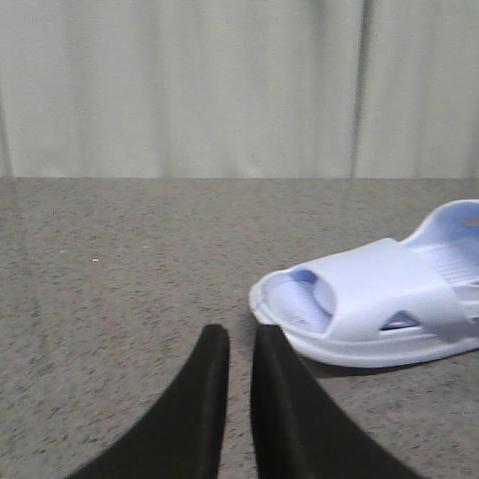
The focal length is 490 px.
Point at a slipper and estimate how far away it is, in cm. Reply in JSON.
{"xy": [472, 281], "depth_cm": 31.9}
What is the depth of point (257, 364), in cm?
9.7
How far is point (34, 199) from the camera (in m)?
0.548
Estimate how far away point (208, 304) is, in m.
0.385
